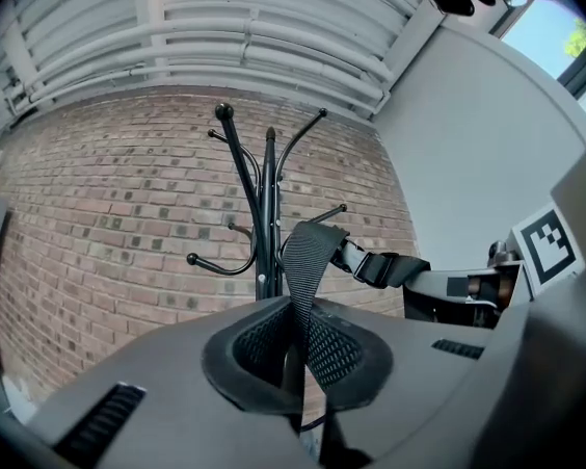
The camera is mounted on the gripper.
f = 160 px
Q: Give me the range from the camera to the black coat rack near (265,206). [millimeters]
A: 251 mm, roughly.
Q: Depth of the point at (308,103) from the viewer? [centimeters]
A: 95.7 cm.
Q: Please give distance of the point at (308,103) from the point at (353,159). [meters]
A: About 0.596 m.
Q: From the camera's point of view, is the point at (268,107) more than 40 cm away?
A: yes
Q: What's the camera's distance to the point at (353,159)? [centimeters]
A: About 87.4 cm from the camera.
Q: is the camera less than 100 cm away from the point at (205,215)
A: yes
